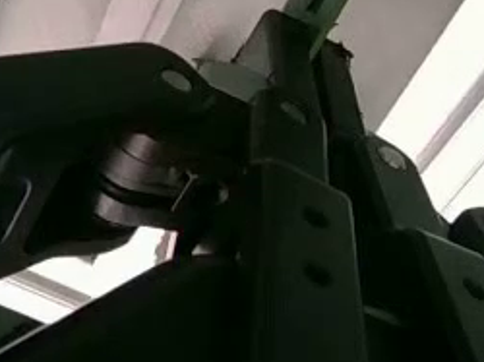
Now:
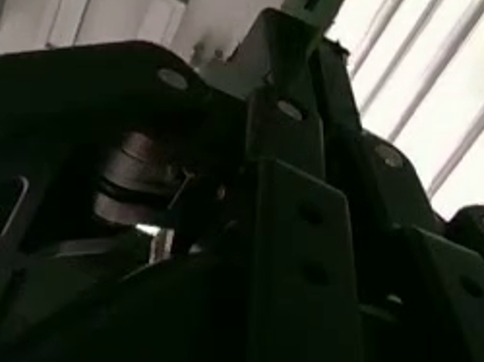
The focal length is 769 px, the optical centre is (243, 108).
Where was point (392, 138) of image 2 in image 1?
out of view
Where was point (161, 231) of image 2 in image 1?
moved
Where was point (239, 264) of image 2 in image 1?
on the gripper
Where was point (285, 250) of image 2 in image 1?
on the gripper
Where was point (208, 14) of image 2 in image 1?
out of view
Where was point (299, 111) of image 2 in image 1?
on the gripper
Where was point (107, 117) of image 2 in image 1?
on the gripper
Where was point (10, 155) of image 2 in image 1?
on the gripper
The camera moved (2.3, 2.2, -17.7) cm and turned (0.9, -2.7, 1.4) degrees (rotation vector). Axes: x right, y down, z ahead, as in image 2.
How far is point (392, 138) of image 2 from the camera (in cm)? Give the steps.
Same point in image 1: out of view, so can't triangulate
Estimated depth: about 43.6 cm
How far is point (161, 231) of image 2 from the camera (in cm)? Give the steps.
Same point in image 1: it moved, so can't triangulate
Estimated depth: about 11.4 cm
